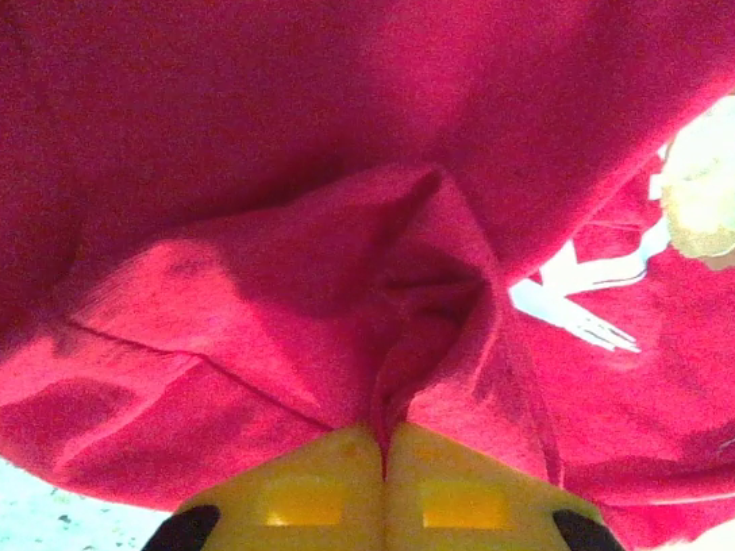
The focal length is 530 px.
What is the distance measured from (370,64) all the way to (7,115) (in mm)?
69

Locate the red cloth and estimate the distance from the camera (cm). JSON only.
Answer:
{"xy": [404, 288], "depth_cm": 11.2}

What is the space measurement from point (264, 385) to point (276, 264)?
35mm

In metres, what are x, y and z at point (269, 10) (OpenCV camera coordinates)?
(-0.018, -0.049, 0.095)

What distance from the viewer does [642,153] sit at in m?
0.100

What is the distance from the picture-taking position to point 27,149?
101 millimetres

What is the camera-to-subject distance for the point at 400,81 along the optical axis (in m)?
0.104

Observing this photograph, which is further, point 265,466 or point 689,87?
point 689,87

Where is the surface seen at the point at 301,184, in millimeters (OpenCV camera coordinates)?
(-14, -19, 109)

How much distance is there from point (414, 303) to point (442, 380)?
0.057 ft

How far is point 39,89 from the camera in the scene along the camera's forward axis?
9.5 cm

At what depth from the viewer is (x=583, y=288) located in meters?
0.146

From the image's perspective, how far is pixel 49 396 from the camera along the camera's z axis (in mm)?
111

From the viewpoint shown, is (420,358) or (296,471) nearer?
(296,471)

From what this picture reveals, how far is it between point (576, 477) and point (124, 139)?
0.171 meters

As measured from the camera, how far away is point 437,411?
108mm

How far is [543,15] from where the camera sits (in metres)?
0.103

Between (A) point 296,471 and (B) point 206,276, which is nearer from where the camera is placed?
(A) point 296,471
